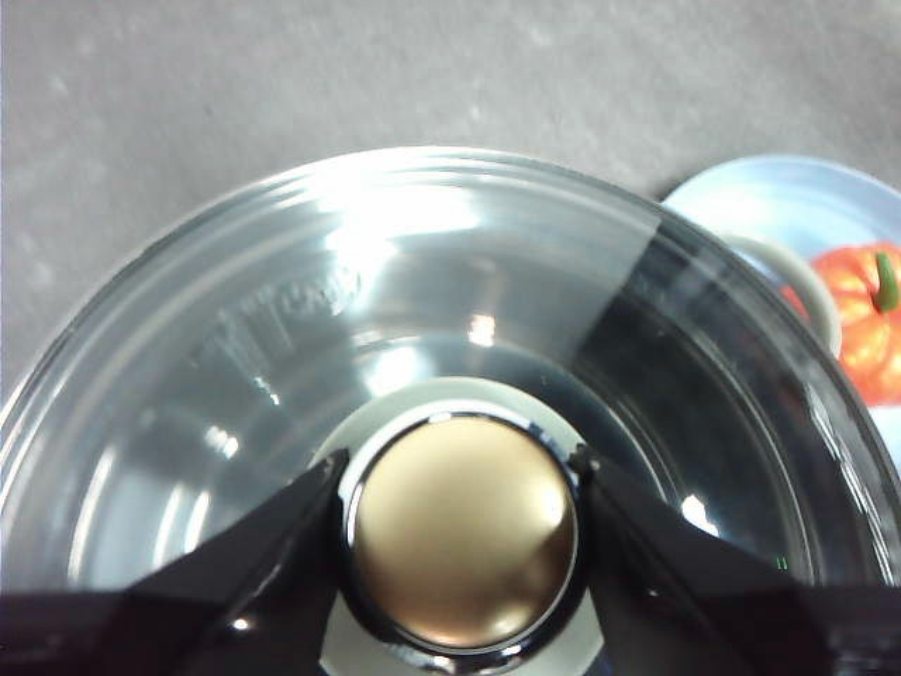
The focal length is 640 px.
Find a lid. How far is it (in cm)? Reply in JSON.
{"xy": [358, 278], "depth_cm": 20.8}
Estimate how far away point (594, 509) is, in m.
0.108
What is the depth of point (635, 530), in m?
0.093
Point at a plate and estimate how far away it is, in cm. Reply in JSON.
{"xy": [814, 204], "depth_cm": 38.0}
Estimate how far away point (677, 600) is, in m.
0.080
